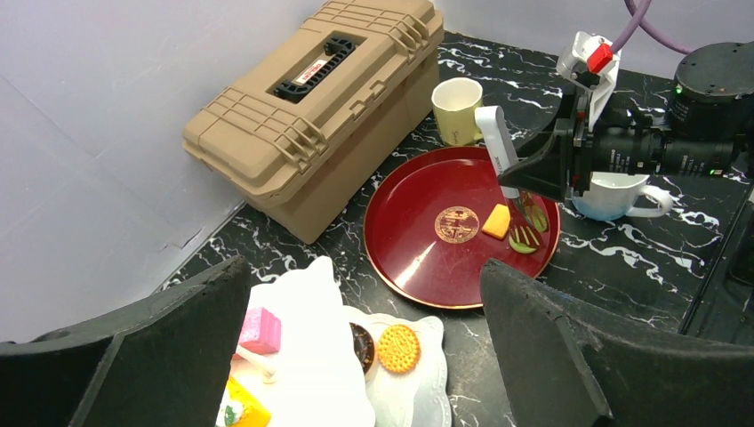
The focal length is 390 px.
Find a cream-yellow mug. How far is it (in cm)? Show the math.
Location: (456, 93)
Endpoints: (457, 77), (457, 146)
Apparent size = 146 - 77 = 69 px
Actual size ≈ 11.5 cm
Distance = focal length * actual size / apparent size = 390 * 11.5 / 69 = 65.0 cm
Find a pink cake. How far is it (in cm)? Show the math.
Location: (260, 331)
Endpoints: (256, 352), (268, 310)
Apparent size = sqrt((268 - 256)^2 + (352 - 310)^2) = 44 px
Actual size ≈ 3.3 cm
Distance = focal length * actual size / apparent size = 390 * 3.3 / 44 = 29.2 cm
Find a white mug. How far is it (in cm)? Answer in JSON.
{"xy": [605, 202], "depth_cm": 52.9}
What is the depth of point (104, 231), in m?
0.64
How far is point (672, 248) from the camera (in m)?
0.52
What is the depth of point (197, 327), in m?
0.10
